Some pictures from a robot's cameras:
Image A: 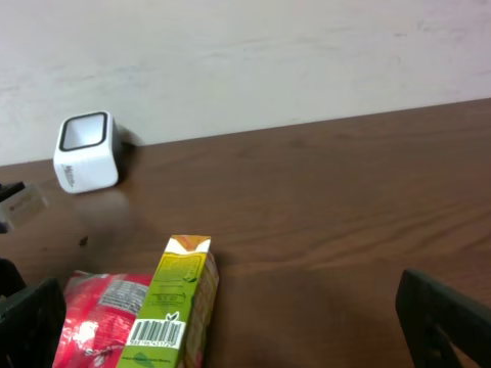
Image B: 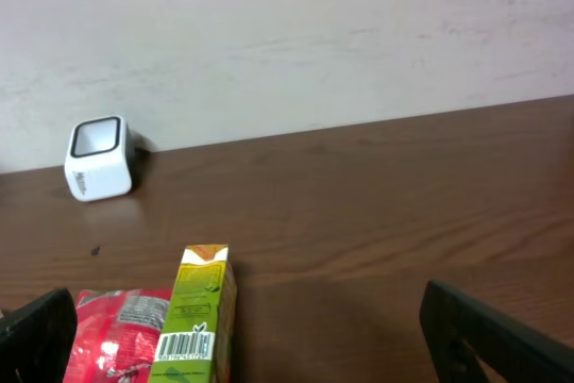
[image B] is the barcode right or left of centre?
Left
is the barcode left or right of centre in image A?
Left
